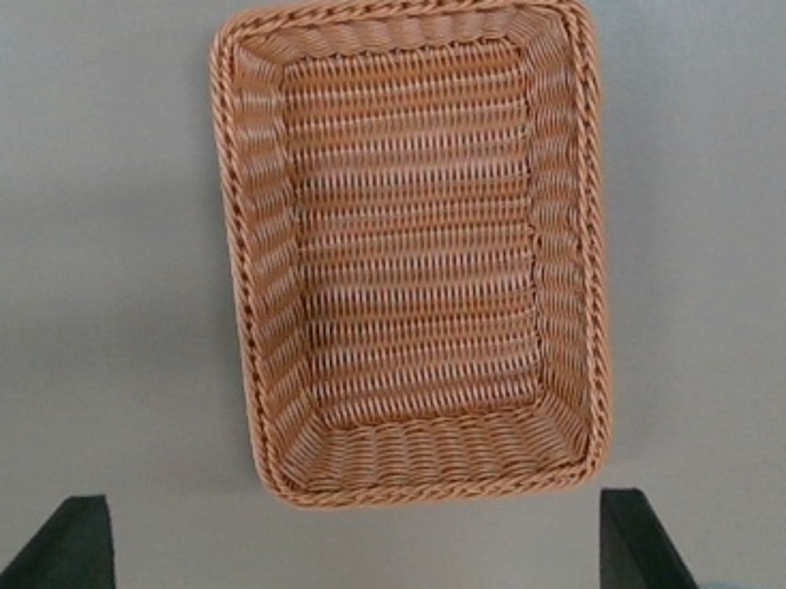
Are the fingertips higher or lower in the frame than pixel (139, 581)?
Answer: Higher.
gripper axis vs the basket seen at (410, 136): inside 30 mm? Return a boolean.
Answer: False
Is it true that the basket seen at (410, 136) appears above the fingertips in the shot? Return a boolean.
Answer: True.
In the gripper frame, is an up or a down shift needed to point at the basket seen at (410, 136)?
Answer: Up.
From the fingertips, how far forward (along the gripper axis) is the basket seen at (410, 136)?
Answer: 433 mm.
